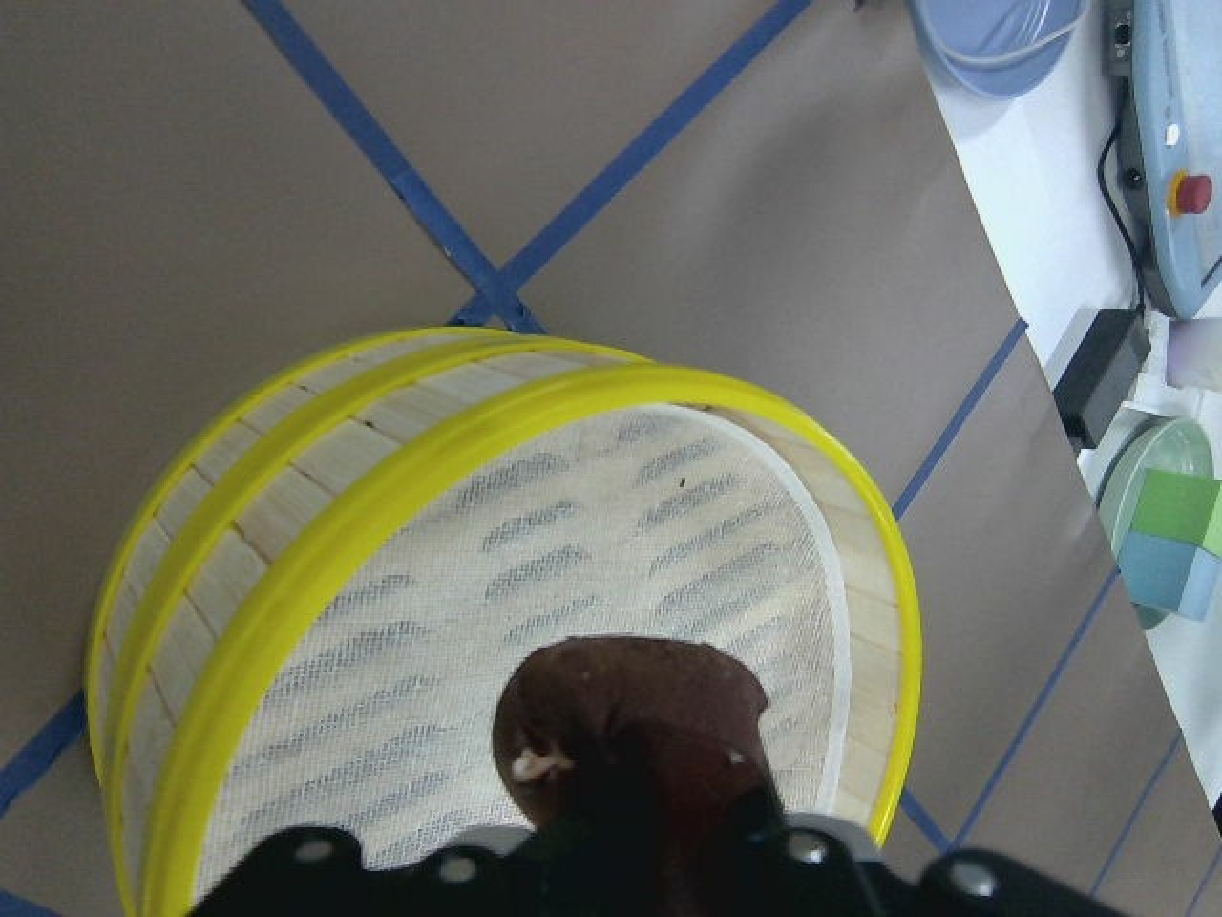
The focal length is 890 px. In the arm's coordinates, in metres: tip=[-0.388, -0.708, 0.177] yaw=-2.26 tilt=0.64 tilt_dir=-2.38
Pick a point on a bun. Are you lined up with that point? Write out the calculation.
Bun: pixel (632, 719)
Where the gripper would land if lowered vertically: (420, 609)
Error right in the image ≈ -0.020 m, after correcting for the viewing angle (in raw pixels, the point is right of the landing spot)
Error up in the image ≈ 0.023 m, after correcting for the viewing angle (in raw pixels, the point is below the landing spot)
Image right, in the arm's axes = (cos(yaw), sin(yaw)) = (cos(-2.26), sin(-2.26)) = (-0.636, -0.772)
Image up, in the arm's axes = (-sin(yaw), cos(yaw)) = (0.772, -0.636)
Move = error right × image right + error up × image up = -0.020 × (-0.636, -0.772) + 0.023 × (0.772, -0.636) = (0.030, 0.001) m
Goal = tip + move = (-0.388, -0.708) + (0.030, 0.001) = (-0.358, -0.707) m
Length of the move = √(0.030² + 0.001²) = 0.030 m
Lined up (within 0.02 m)? 0.030 ≥ 0.02, so no
